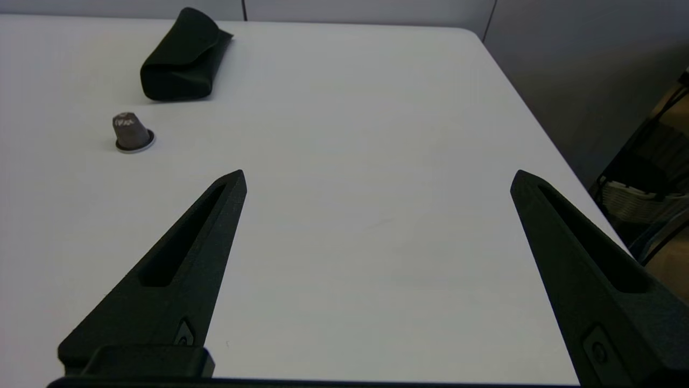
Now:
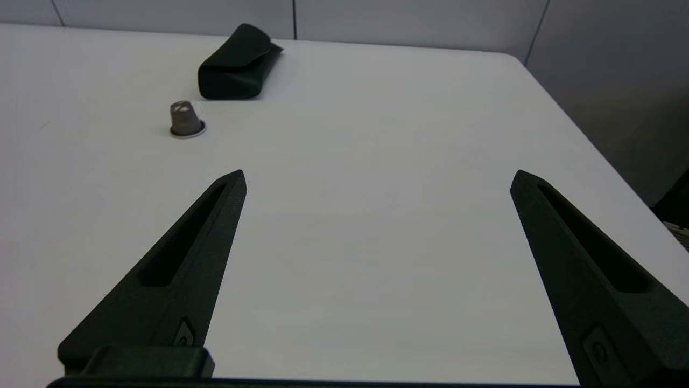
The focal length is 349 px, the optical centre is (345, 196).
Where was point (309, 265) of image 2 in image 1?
[274, 291]
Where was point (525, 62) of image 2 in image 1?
[483, 38]
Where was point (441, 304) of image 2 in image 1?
[404, 321]
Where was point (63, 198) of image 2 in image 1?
[2, 236]
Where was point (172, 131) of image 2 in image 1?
[118, 145]
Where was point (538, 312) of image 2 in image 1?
[492, 320]
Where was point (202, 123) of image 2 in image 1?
[150, 133]
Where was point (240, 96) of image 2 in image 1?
[190, 97]
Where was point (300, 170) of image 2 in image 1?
[260, 182]
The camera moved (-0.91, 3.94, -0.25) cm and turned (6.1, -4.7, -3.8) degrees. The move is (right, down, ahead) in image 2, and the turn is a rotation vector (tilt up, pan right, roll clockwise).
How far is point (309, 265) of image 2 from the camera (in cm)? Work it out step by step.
In image 1: (274, 291)
Lens distortion: small
Corrected for the turn = (274, 291) rotated by (-6.1, 4.7, 3.8) degrees = (294, 326)
Parallax in y = 326 - 265 = 61 px
Pixels from centre = 326 - 196 = 130 px
Depth = (focal length * move down - pixels from centre * move ahead) / parallax = (349 * 3.94 - 130 * (-0.25)) / 61 = (1375.06 - (-32.5)) / 61 = 1407.56 / 61 = 23.1 cm
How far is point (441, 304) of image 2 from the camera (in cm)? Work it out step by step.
In image 1: (404, 321)
Lens distortion: small
Corrected for the turn = (404, 321) rotated by (-6.1, 4.7, 3.8) degrees = (427, 372)
Parallax in y = 372 - 304 = 68 px
Pixels from centre = 372 - 196 = 176 px
Depth = (focal length * move down - pixels from centre * move ahead) / parallax = (349 * 3.94 - 176 * (-0.25)) / 68 = (1375.06 - (-44)) / 68 = 1419.06 / 68 = 20.9 cm
